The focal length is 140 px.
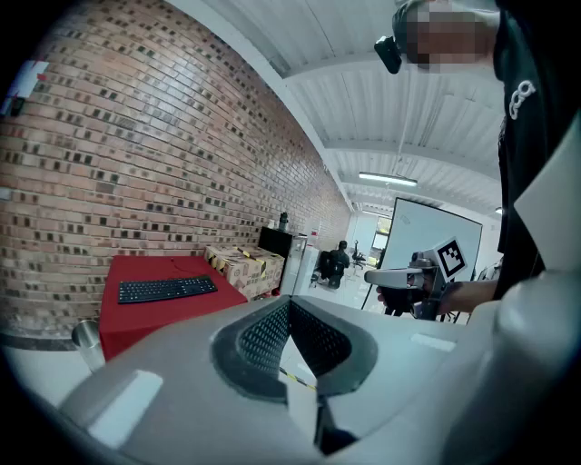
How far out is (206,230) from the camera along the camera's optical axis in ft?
3.20

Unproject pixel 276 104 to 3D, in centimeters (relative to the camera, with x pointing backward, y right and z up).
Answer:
(-116.2, -14.5, 134.0)

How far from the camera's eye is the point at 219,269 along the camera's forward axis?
843 mm

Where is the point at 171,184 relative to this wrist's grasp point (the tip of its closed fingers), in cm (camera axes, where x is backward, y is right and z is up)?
(-57.2, -75.6, 33.9)

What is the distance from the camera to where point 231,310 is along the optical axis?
71mm

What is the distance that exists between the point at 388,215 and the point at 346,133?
118.19 inches

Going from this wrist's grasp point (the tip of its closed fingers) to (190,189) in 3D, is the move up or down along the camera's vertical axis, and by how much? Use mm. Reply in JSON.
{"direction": "up", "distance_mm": 332}

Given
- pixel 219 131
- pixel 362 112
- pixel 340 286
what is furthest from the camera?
pixel 340 286

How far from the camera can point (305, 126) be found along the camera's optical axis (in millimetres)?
1676

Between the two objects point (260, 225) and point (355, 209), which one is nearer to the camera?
point (260, 225)

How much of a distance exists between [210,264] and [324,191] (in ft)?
8.49

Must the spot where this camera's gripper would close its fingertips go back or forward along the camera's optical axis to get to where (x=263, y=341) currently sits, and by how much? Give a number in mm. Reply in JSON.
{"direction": "back", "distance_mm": 44}

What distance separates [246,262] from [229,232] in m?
0.38

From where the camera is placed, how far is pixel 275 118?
48.10 inches

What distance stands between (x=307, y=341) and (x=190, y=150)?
1103 millimetres

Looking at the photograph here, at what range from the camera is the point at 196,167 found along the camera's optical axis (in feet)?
2.58

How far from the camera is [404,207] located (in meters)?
1.22

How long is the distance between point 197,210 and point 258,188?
0.63 m

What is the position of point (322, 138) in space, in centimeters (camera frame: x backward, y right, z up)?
(-238.9, 64.7, 181.8)

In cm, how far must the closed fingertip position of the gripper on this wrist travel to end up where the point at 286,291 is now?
148.2

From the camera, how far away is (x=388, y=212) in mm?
3779

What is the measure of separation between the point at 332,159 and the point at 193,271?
11.081 ft

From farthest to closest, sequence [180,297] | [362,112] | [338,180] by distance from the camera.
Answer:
[338,180] > [362,112] > [180,297]

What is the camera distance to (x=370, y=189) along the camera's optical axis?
12.610 ft

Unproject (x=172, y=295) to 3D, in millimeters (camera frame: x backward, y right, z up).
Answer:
(-421, -476, -265)

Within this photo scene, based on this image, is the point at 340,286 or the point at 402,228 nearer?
the point at 402,228

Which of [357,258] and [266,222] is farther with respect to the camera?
[357,258]
